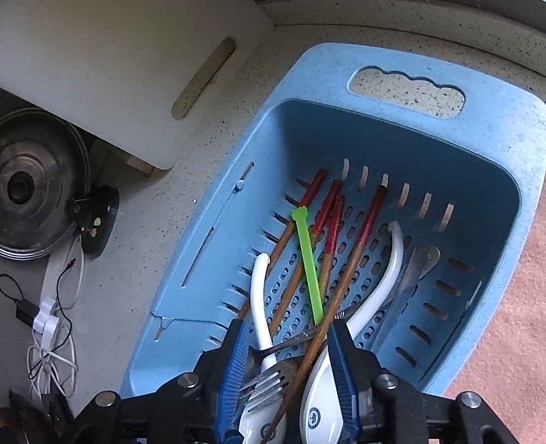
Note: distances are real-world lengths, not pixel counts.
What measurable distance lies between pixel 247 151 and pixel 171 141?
0.672 feet

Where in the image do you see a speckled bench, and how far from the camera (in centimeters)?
[271,43], 35.0 centimeters

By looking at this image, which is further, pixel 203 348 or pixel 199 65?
pixel 199 65

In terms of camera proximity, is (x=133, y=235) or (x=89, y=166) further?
(x=89, y=166)

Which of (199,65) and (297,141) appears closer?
(297,141)

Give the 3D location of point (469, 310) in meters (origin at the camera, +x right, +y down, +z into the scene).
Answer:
(0.085, 0.036, 0.095)

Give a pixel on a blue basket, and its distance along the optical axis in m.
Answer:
(509, 120), 0.102 m

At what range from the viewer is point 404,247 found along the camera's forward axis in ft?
0.603

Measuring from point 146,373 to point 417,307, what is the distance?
0.730ft

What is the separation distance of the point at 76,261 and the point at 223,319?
1.471ft

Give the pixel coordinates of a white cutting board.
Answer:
[104,38]

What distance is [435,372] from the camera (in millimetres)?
90

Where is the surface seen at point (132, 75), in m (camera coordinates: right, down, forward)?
(-0.170, -0.182, 0.278)

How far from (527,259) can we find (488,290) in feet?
0.242

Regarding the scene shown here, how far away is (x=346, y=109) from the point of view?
0.157 m

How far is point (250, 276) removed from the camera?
24.1cm

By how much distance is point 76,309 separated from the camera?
0.447m

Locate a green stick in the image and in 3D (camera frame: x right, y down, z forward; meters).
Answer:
[309, 261], at (0.027, 0.029, 0.207)

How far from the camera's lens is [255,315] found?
0.203 metres

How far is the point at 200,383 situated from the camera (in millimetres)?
73

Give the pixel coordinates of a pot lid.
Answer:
(21, 184)

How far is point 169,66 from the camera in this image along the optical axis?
30.3cm
